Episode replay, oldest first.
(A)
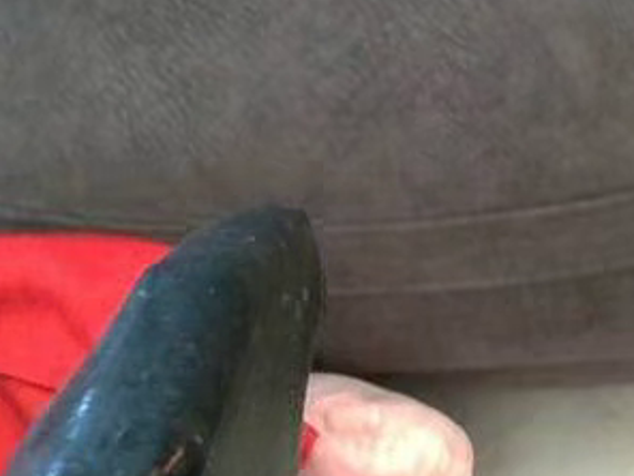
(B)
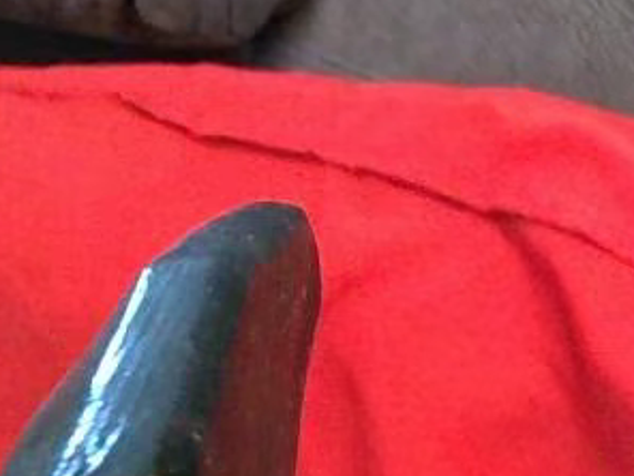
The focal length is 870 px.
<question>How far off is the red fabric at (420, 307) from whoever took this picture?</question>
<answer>roughly 22.0 cm</answer>
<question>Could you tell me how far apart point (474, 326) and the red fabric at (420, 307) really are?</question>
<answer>roughly 1.5 cm</answer>
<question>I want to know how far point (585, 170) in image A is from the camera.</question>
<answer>roughly 32.5 cm</answer>
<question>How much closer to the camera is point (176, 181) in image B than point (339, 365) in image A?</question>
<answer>16.9 cm</answer>
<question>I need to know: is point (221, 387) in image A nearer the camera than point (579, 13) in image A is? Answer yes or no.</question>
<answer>yes</answer>
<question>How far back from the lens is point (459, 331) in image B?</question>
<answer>roughly 21.4 cm</answer>
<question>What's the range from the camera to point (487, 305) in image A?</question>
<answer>roughly 38.4 cm</answer>
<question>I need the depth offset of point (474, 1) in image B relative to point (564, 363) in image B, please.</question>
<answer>roughly 13.7 cm</answer>
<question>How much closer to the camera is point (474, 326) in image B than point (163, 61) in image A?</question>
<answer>13.3 cm</answer>
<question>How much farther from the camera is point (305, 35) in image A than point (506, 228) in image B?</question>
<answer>11.7 cm</answer>
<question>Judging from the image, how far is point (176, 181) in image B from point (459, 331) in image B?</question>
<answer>roughly 10.0 cm</answer>
